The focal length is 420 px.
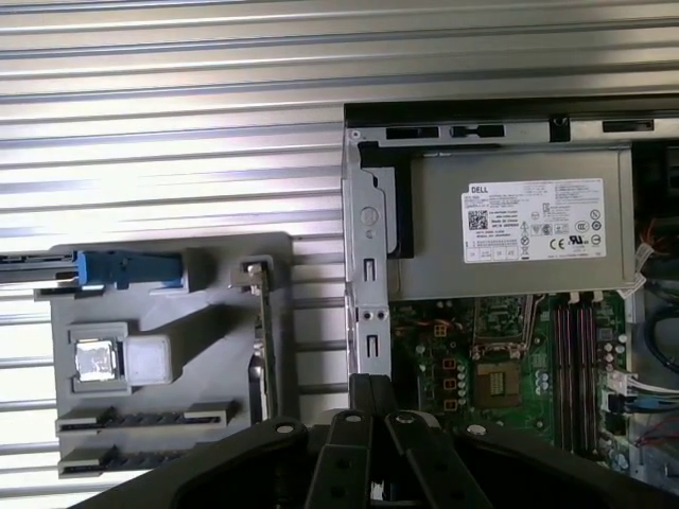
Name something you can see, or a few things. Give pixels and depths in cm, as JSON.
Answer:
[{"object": "computer case", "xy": [366, 266], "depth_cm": 20.7}, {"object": "ram", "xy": [150, 417], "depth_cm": 36.7}, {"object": "processor chip", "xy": [97, 362], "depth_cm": 36.1}, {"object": "grey holder", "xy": [213, 339], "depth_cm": 34.8}]

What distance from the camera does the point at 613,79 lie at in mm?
370

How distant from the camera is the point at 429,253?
222 millimetres

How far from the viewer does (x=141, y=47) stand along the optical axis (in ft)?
1.23

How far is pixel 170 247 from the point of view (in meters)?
0.37

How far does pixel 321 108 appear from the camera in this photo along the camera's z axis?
37.4 cm

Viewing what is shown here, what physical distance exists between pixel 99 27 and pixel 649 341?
57.2 cm

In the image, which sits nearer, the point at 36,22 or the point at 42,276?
the point at 42,276

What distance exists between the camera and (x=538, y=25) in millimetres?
370

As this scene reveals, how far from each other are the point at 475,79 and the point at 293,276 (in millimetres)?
241

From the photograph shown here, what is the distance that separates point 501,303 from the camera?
366mm

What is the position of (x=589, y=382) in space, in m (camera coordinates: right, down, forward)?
(0.217, 0.108, 0.362)

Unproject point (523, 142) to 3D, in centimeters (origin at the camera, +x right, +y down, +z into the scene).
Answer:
(9.4, -6.0, 21.3)

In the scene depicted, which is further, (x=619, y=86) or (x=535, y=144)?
(x=619, y=86)

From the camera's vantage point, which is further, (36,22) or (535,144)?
(36,22)

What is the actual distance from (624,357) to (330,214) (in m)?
0.29

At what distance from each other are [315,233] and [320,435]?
27.5cm

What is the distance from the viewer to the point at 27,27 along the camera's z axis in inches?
14.73
